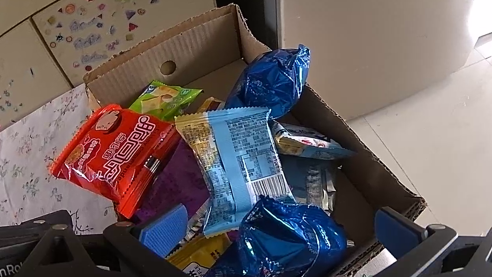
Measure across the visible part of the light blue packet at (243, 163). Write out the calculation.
Physical size ~ 5.1 cm
Endpoints: (203, 174), (278, 155)
Apparent size = sqrt((278 - 203)**2 + (174 - 155)**2) = 77 px
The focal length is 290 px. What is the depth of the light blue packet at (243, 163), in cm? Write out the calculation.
Depth = focal length * physical size / apparent size = 290 * 5.1 / 77 = 19.2 cm
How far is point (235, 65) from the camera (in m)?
0.361
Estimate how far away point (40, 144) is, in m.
0.322
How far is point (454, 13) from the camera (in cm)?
51.7
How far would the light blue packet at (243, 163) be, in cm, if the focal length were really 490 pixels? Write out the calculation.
Depth = focal length * physical size / apparent size = 490 * 5.1 / 77 = 32.5 cm
